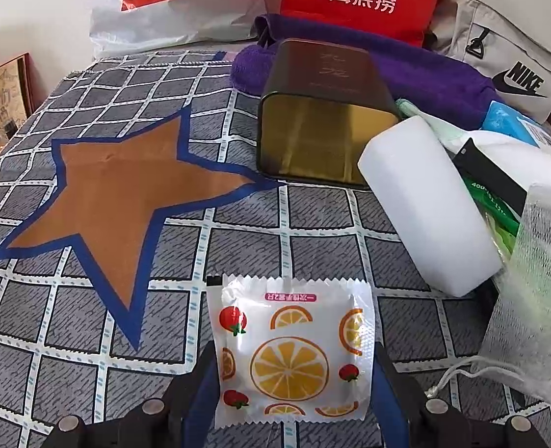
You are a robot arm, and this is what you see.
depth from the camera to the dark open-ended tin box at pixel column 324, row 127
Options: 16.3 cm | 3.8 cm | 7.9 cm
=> 16.3 cm
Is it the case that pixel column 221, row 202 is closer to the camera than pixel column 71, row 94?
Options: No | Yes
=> Yes
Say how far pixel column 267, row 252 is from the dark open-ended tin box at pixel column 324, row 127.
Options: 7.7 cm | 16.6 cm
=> 7.7 cm
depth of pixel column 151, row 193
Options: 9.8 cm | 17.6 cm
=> 17.6 cm
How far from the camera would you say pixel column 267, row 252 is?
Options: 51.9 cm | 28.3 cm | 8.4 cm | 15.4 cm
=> 15.4 cm
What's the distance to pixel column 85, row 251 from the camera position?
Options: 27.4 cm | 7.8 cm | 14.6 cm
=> 14.6 cm
